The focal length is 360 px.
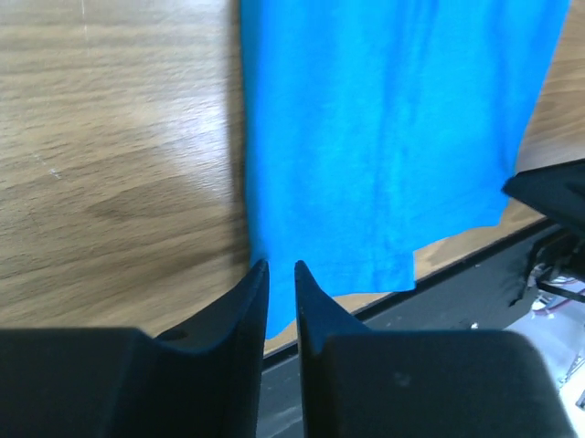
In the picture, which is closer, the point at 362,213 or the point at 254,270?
the point at 254,270

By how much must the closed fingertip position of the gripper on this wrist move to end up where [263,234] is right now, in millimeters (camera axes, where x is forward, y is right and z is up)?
(12, -8, 14)

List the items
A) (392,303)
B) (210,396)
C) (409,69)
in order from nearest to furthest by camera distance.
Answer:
(210,396) → (409,69) → (392,303)

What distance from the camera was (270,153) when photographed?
0.482ft

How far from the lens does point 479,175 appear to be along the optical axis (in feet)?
0.787

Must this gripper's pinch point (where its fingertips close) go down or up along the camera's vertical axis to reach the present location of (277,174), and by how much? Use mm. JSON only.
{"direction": "up", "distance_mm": 40}

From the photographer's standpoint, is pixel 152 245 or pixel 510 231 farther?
pixel 510 231

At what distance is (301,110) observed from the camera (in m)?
0.147

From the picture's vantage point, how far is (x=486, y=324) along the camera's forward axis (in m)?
0.378

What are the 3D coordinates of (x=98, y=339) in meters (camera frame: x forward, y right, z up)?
(0.033, -0.018, -0.011)

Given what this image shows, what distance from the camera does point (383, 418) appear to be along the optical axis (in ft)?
0.093

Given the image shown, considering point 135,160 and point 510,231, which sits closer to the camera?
point 135,160

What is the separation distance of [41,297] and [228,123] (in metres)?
0.092

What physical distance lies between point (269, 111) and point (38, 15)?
2.93 inches

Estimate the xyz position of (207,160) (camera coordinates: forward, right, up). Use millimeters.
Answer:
(139, -34, 25)

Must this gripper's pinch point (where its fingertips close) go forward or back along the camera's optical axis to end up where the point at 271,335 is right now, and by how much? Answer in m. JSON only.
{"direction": "forward", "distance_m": 0.037}

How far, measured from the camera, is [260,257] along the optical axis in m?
0.166

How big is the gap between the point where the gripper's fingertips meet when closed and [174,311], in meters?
0.053

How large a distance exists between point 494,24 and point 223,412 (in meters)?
0.224

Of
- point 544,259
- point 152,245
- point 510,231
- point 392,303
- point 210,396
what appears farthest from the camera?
point 544,259

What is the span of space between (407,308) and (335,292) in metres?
0.100

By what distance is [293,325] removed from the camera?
0.211m

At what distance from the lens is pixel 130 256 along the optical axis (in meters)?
0.138

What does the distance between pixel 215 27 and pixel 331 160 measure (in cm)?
7.3

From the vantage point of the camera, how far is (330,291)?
0.198 m

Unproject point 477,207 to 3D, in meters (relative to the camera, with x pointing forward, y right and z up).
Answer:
(0.254, 0.130, 0.011)

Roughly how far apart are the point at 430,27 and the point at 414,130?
49mm
